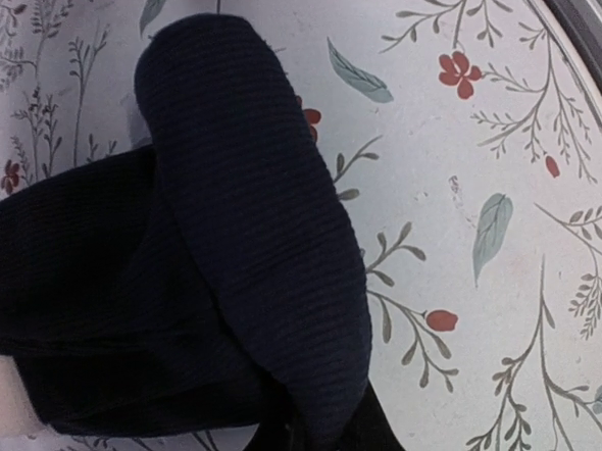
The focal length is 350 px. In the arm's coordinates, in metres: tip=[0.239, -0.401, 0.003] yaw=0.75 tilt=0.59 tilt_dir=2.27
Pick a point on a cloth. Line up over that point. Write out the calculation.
Cloth: at (211, 232)
Going straight down, the gripper lands at: (324, 377)
Error right in the image ≈ -0.026 m
Error up in the image ≈ 0.042 m
Image right, in the arm's axes = (cos(yaw), sin(yaw)) = (cos(0.75), sin(0.75)) = (0.732, 0.682)
Image up, in the arm's axes = (-sin(yaw), cos(yaw)) = (-0.682, 0.732)
Move = error right × image right + error up × image up = -0.026 × (0.732, 0.682) + 0.042 × (-0.682, 0.732) = (-0.048, 0.013) m
Target = tip + move = (0.239, -0.401) + (-0.048, 0.013) = (0.191, -0.388) m
Distance to move = √((-0.048)² + 0.013²) = 0.050 m
Lined up to begin with (within 0.02 m)? 0.050 ≥ 0.02, so no
